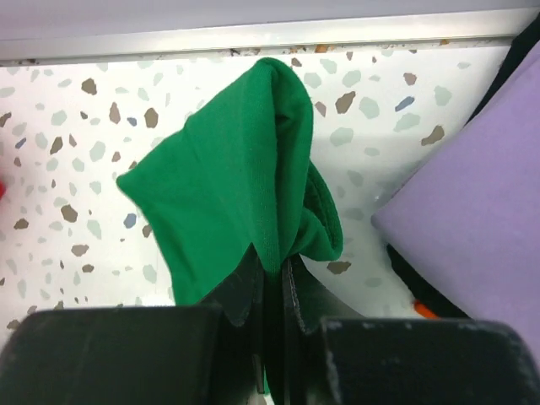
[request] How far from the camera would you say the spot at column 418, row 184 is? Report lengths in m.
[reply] 0.202 m
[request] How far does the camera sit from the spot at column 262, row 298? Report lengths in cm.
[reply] 8.5 cm
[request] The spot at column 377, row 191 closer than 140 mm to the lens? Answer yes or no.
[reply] no
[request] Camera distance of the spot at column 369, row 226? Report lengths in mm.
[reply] 266 mm
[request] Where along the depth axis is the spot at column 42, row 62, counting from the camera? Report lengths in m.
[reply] 0.338 m
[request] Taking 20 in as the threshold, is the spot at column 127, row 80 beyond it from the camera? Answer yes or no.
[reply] no
